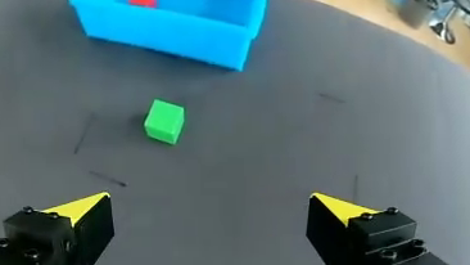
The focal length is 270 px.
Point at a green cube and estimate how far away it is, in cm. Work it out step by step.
Position in the image: (166, 118)
Endpoints: (158, 139), (170, 103)
Span in the image = √((170 − 158)² + (139 − 103)²) = 38 px
Actual span ≈ 3.6 cm
Distance = focal length × actual span / span in the image = 270 × 3.6 / 38 = 25.6 cm
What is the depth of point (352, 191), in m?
0.262
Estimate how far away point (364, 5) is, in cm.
156.6
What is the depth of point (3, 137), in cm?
25.3
